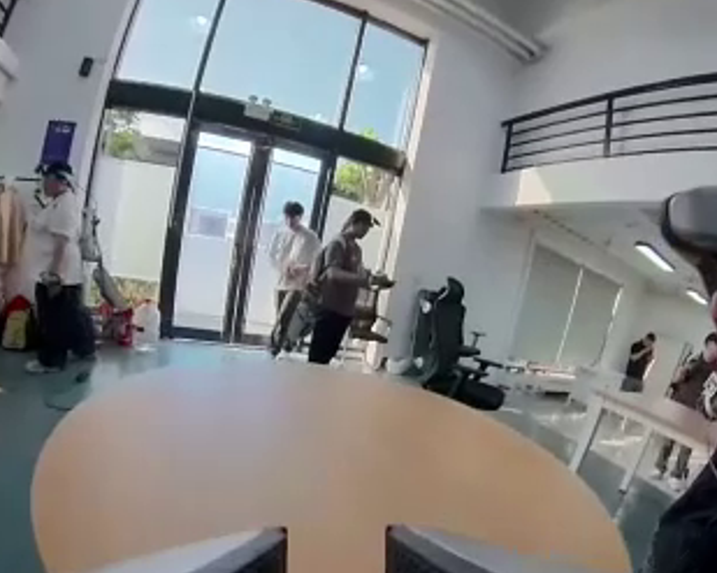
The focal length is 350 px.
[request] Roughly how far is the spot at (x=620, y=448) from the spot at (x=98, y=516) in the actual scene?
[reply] Looks like 181.4 inches.
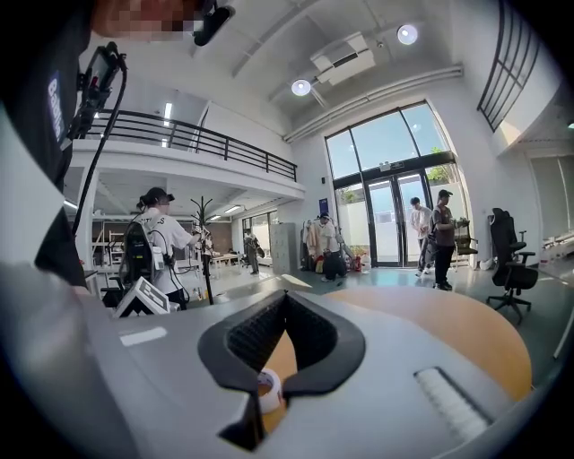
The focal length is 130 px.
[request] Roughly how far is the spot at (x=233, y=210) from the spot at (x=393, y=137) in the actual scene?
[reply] Looks like 222.8 inches.
